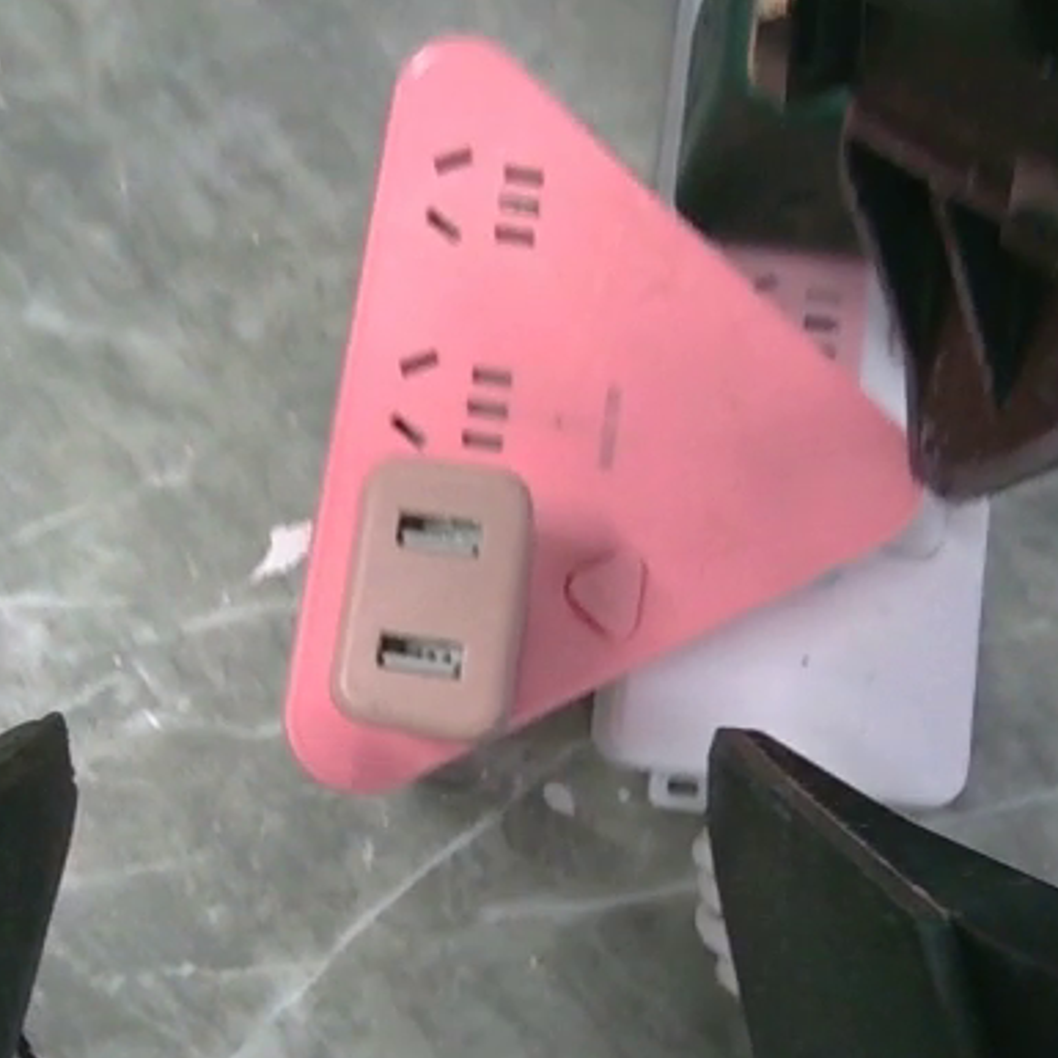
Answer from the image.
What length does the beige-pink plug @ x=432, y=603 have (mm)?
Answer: Roughly 42 millimeters at its longest.
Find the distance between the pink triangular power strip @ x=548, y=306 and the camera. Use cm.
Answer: 23.4 centimeters from the camera.
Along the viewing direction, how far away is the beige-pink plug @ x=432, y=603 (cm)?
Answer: Looks like 18.1 centimeters.
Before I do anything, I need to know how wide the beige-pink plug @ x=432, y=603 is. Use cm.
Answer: Roughly 2.8 centimeters.
